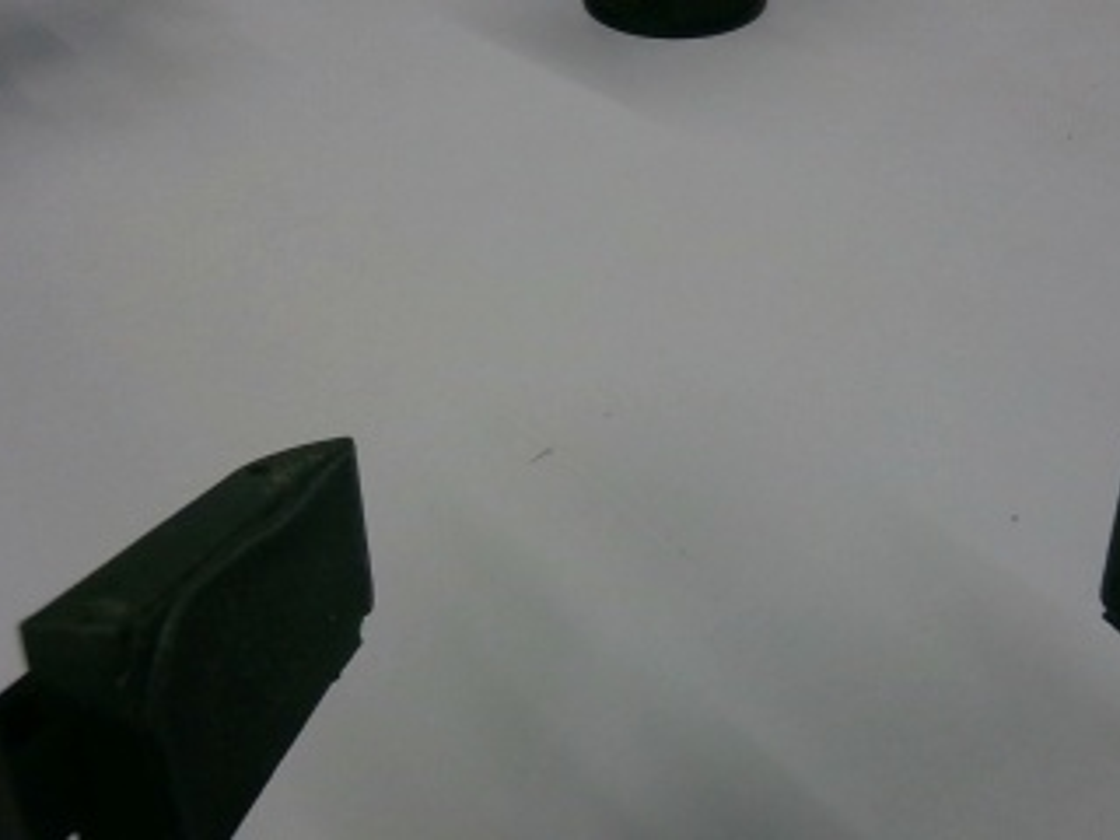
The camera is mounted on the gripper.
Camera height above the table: 15 cm
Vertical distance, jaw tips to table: 5 cm
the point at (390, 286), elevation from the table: 0 cm
